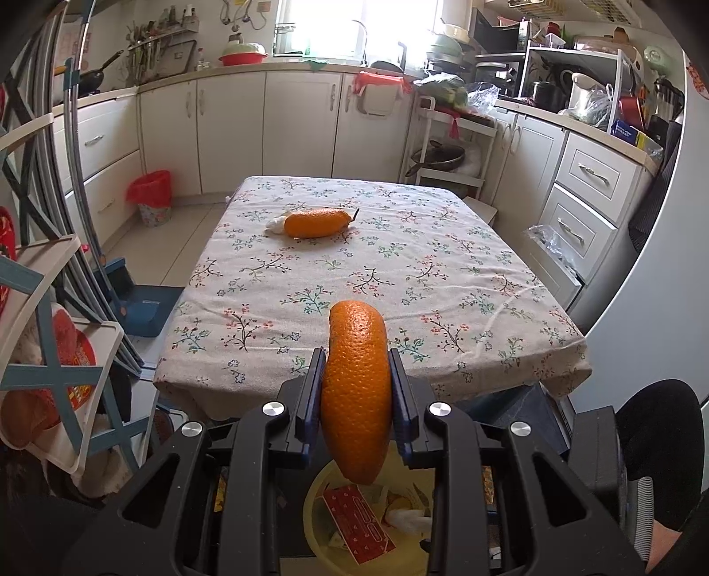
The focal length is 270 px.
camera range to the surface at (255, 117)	42.7 inches
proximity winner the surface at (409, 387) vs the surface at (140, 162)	The surface at (409, 387)
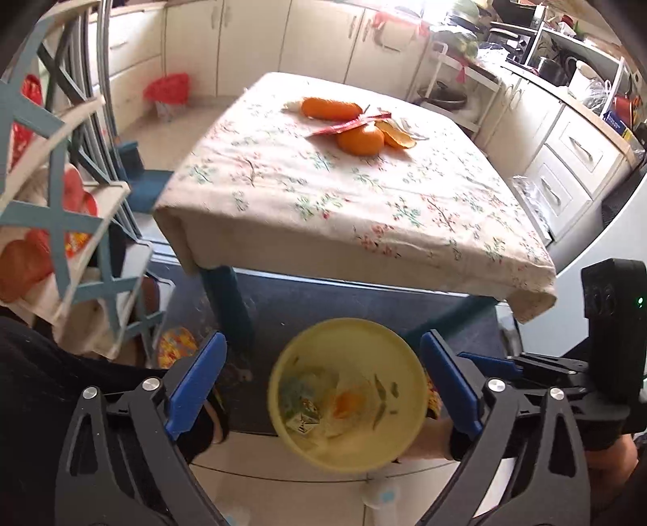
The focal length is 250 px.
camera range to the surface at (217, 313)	14.8 inches
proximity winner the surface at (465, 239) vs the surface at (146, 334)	The surface at (465, 239)
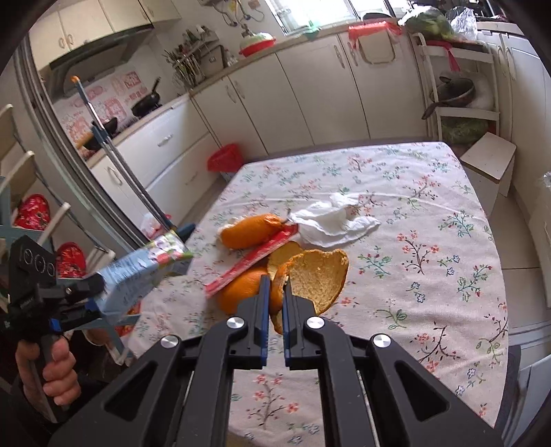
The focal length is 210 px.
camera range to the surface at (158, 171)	44.9 inches
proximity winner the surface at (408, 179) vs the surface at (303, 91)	The surface at (408, 179)
